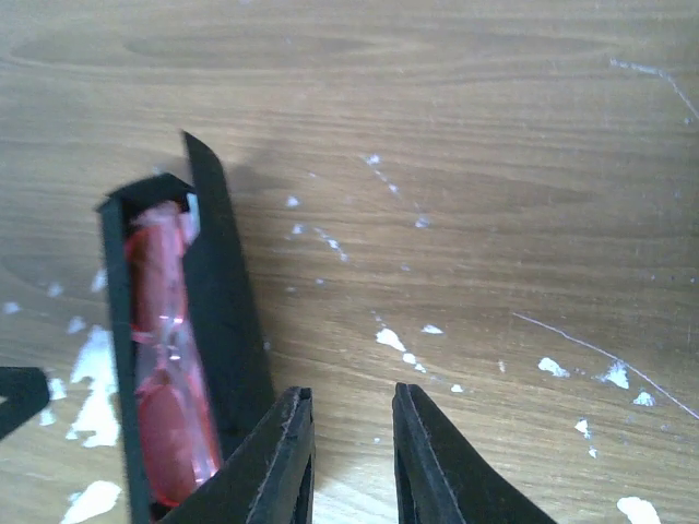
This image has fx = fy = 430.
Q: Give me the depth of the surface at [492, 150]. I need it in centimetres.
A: That's 19.4 cm.
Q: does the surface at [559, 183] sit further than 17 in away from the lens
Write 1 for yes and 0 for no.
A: 0
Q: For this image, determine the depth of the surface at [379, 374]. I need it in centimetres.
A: 19.0 cm from the camera.
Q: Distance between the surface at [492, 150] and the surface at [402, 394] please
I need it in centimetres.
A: They're about 14.2 cm apart.
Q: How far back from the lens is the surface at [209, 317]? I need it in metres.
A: 0.156 m, roughly.
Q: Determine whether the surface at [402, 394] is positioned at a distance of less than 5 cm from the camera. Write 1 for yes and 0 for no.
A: 0
